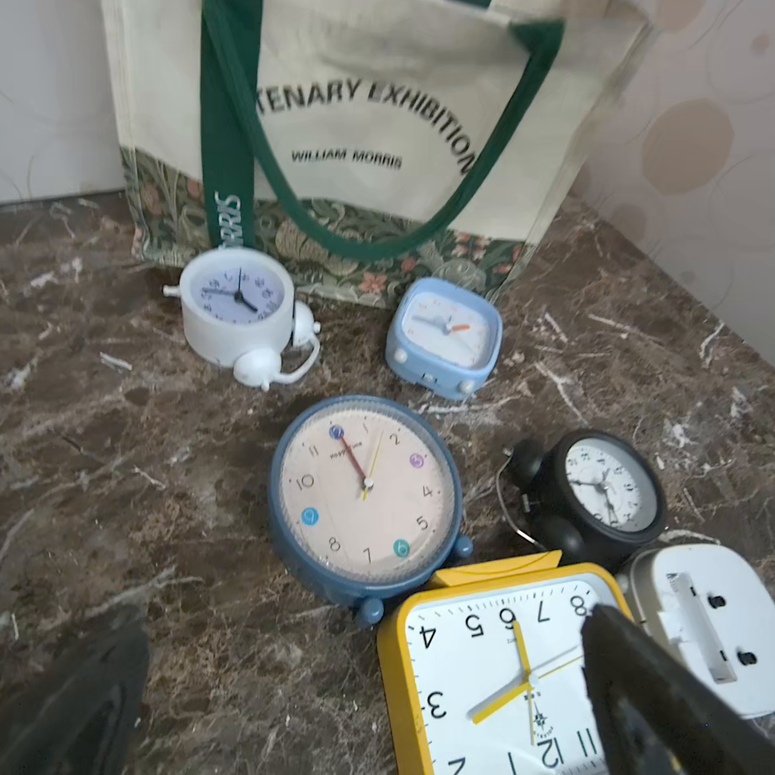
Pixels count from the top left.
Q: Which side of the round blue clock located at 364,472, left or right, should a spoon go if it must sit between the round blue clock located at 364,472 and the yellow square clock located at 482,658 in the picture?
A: right
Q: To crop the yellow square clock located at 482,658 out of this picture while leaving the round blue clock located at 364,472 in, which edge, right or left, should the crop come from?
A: right
